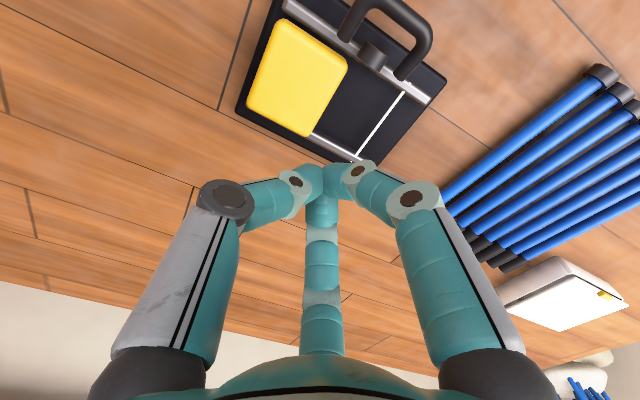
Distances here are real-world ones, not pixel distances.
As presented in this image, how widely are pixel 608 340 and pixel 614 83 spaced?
2.653 feet

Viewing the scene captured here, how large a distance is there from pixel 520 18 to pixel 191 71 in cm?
31.3

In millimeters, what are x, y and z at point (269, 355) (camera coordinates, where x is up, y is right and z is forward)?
(-782, -254, 1254)

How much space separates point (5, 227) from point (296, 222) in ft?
1.522

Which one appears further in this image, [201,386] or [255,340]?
[255,340]

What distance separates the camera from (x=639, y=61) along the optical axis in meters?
0.245

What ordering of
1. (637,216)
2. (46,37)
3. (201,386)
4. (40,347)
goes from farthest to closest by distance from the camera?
(40,347)
(637,216)
(46,37)
(201,386)

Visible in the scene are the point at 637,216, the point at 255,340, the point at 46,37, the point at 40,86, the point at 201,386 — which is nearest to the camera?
the point at 201,386

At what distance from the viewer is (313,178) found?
0.117 meters

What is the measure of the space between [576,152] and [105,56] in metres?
0.513

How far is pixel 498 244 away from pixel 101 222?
62.5 cm

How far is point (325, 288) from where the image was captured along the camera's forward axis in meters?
0.118

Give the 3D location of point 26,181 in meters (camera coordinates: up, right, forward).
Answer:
(0.025, -0.400, 0.340)

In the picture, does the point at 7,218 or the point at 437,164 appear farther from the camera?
the point at 7,218

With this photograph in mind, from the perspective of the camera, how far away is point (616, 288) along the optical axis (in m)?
0.504

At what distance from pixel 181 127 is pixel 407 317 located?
0.593m

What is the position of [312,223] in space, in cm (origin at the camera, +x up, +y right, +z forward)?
(-1.2, -0.4, 13.0)

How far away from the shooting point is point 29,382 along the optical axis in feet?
2.722

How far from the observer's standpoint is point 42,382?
0.843 metres

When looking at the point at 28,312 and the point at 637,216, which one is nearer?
the point at 637,216

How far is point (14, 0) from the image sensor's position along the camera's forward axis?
21.7 cm

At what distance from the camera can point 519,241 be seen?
404 millimetres

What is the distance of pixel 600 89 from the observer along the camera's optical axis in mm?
256
